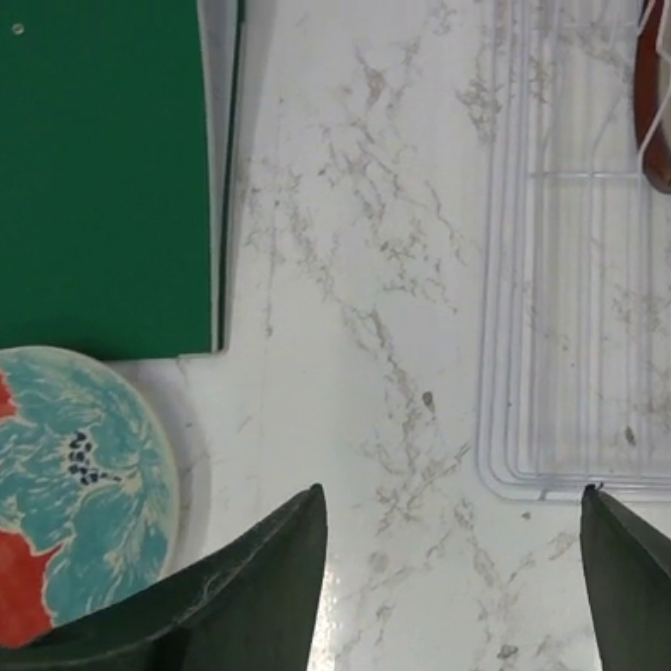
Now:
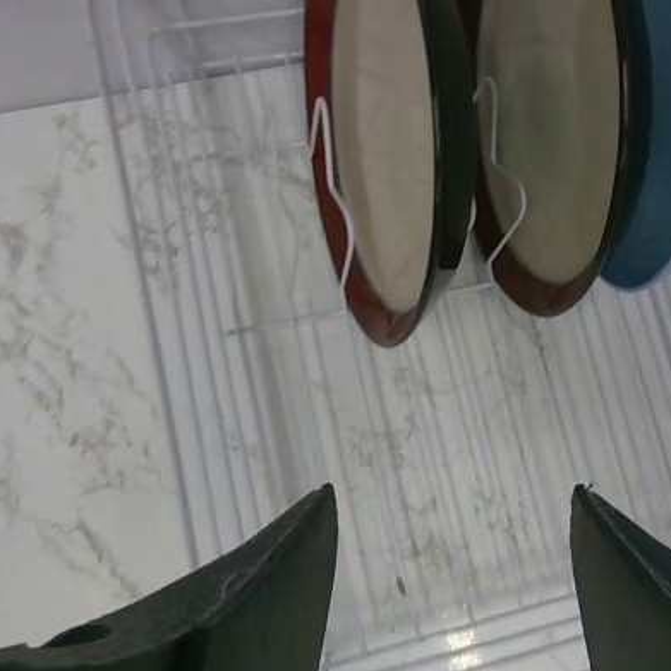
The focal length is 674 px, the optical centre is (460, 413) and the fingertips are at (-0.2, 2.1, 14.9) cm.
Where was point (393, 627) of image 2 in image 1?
[613, 469]
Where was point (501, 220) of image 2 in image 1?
out of view
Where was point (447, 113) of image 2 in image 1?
out of view
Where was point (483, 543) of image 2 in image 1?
out of view
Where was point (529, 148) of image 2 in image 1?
out of view
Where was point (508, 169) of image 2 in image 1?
out of view
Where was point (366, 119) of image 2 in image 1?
out of view
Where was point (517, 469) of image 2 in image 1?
out of view
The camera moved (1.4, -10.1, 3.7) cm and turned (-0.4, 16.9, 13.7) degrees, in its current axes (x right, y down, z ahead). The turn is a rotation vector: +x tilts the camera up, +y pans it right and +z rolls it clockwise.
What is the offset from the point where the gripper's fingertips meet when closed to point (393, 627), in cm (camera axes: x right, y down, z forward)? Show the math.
Match in image 1: (613, 469)
Lens distortion: small
Corrected for the turn = (613, 469) rotated by (0.4, -16.9, -13.7) degrees = (421, 450)
Disparity in y = 450 - 627 = -177 px
Pixels from centre = 450 - 413 = 37 px
Depth = (focal length × move down - pixels from centre × move ahead) / disparity = (674 × (-10.1) - 37 × 3.7) / (-177) = (-6807.4 - 136.9) / (-177) = -6944.3 / (-177) = 39.2 cm
Right of the camera = (x - centre x) × depth / focal length = (393 - 460) × 39.2 / 674 = -3.9 cm
Down from the camera = (y - centre y) × depth / focal length = (627 - 413) × 39.2 / 674 = 12.4 cm
Offset = (right, down, depth) - fingertips = (-3.9, 12.4, 39.2) - (-0.2, 2.1, 14.9) = (-3.7, 10.3, 24.3) cm
Would closing now pinch that exact spot? no
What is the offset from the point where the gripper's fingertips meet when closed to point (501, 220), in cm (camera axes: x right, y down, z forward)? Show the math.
Match in image 1: out of view, so can't triangulate
Estimated depth ≈ 38.4 cm
Right of the camera = (x - centre x) × depth / focal length = (501 - 460) × 38.4 / 674 = 2.3 cm
Down from the camera = (y - centre y) × depth / focal length = (220 - 413) × 38.4 / 674 = -11.0 cm
Offset = (right, down, depth) - fingertips = (2.3, -11.0, 38.4) - (-0.2, 2.1, 14.9) = (2.5, -13.1, 23.5) cm
Would closing now pinch that exact spot? no
